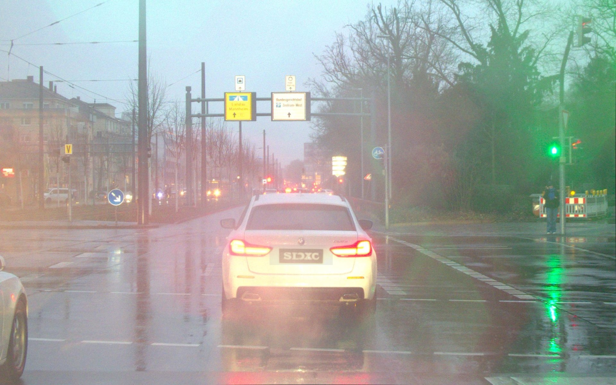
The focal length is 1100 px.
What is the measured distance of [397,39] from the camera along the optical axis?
6478cm

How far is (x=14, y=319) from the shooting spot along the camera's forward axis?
822 centimetres

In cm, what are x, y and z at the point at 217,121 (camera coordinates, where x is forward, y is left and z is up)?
(6544, 528, 399)

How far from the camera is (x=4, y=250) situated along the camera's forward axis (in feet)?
25.8

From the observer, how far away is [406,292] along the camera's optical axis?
39.7 feet

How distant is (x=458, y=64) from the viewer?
222 ft

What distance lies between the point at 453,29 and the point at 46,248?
1293 inches

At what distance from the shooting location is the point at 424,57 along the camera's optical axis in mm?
66349

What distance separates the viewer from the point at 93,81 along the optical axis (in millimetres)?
44727

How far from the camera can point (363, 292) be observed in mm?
12090

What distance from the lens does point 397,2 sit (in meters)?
64.7

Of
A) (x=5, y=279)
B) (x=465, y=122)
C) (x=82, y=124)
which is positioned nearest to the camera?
(x=5, y=279)

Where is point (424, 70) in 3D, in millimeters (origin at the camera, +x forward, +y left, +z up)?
(56928, -6130, 6086)

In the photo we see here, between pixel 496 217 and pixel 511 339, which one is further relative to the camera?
pixel 496 217

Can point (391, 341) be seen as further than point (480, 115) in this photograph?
No

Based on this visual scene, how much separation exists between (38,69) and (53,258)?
338 inches

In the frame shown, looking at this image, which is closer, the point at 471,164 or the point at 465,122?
the point at 471,164

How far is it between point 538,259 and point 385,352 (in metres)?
39.3

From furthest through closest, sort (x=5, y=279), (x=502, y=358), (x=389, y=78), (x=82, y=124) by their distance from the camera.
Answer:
(x=389, y=78), (x=82, y=124), (x=502, y=358), (x=5, y=279)

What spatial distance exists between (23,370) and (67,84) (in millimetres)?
37053

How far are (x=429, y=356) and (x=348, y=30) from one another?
54125 mm

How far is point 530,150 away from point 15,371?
52.6 metres

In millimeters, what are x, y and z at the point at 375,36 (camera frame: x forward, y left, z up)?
(64844, -4077, 8905)
